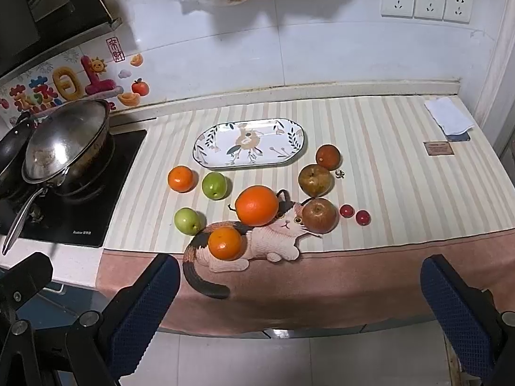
With a single light equally far from each, which of the brown apple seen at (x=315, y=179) or the oval patterned plate seen at (x=260, y=143) would shade a bigger patch of the surface behind it?
[1] the oval patterned plate
[2] the brown apple
1

Which one would be too big for the other's tight-fitting case, the brown apple or the oval patterned plate seen at (x=260, y=143)?
[1] the oval patterned plate
[2] the brown apple
1

